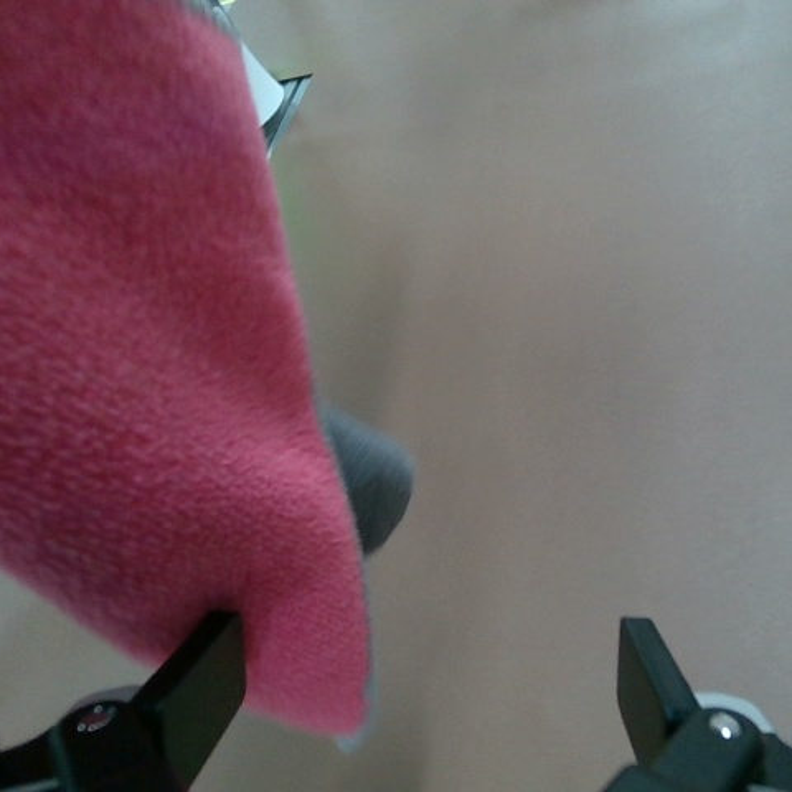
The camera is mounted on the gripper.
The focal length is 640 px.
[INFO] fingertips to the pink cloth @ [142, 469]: 5.2 cm to the left, 5.1 cm up, 3.9 cm back.
